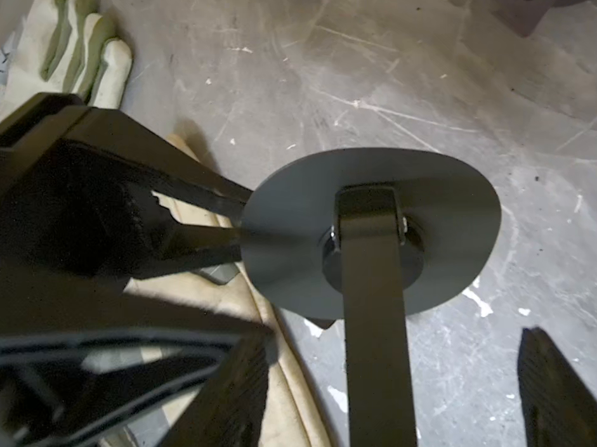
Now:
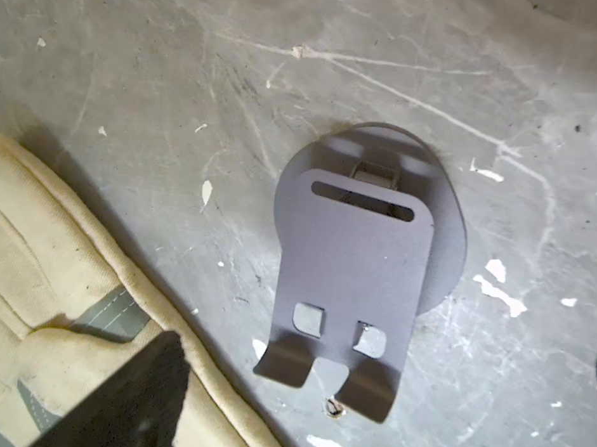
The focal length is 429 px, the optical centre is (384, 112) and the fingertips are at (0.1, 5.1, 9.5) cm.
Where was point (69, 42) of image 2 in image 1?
[224, 83]
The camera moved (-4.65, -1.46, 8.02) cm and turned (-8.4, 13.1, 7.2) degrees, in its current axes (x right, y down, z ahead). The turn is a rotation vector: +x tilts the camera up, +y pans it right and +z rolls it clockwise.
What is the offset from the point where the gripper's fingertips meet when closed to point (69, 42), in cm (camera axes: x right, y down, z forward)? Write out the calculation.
Same point in image 1: (224, 83)
Lens distortion: small, but non-square pixels can throw off triangulation
Depth ≈ 20.7 cm
Right of the camera ≈ -15.3 cm
Down from the camera ≈ -3.1 cm
From the fingertips = (right, down, depth) - fingertips = (-15.3, -3.1, 20.7) - (0.1, 5.1, 9.5) = (-15.4, -8.2, 11.2) cm
Between the fingers? no
